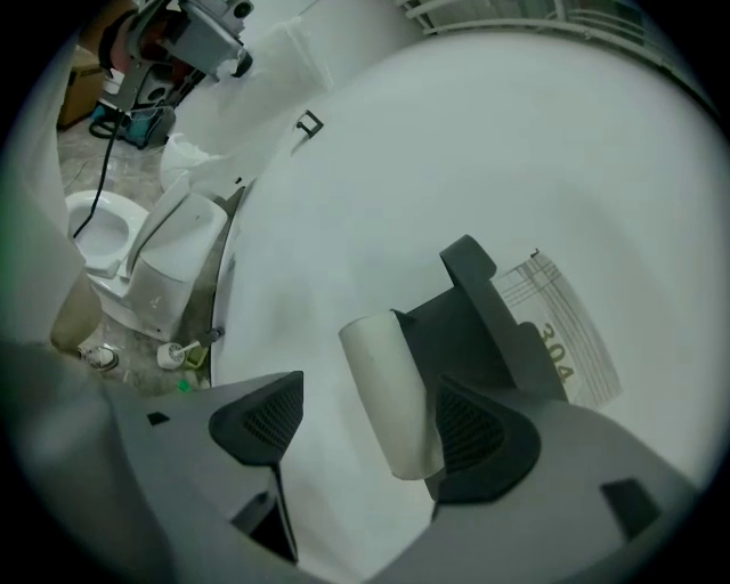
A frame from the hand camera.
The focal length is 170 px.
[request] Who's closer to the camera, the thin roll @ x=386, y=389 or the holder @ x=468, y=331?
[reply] The thin roll
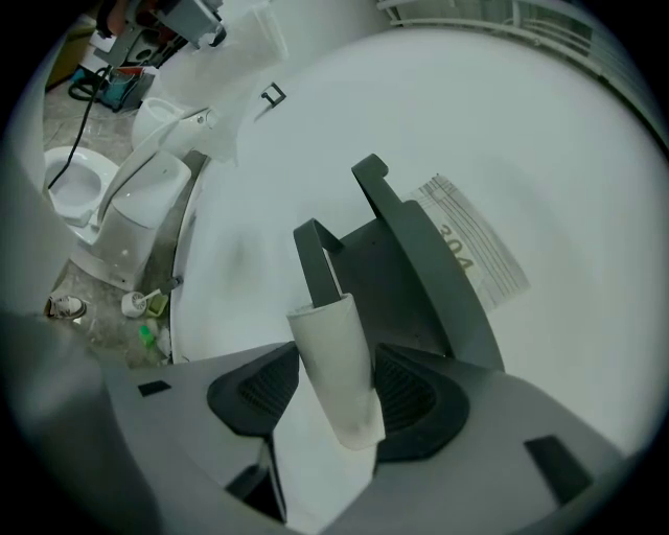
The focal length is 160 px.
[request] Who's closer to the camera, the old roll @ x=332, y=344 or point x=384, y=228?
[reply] The old roll @ x=332, y=344
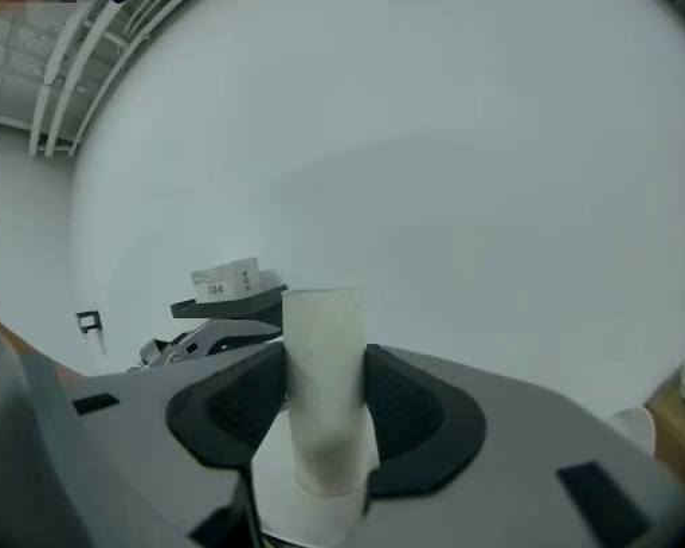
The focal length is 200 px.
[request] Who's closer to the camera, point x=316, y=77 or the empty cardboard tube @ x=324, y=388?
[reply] The empty cardboard tube @ x=324, y=388
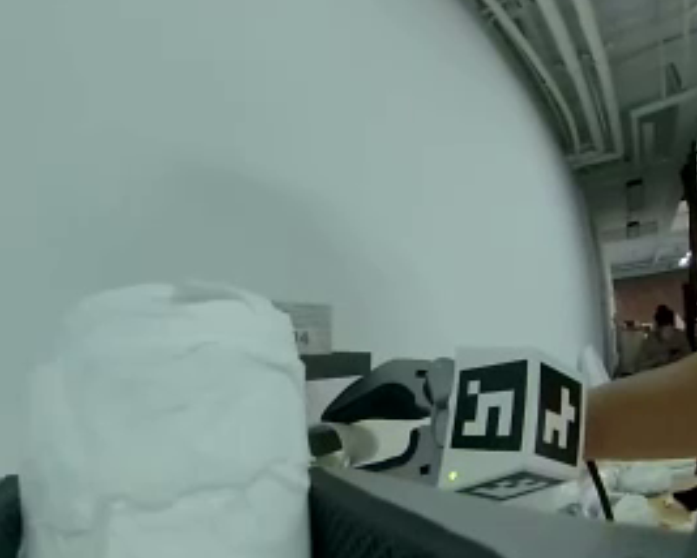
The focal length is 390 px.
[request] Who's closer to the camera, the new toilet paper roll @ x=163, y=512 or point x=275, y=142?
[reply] The new toilet paper roll @ x=163, y=512
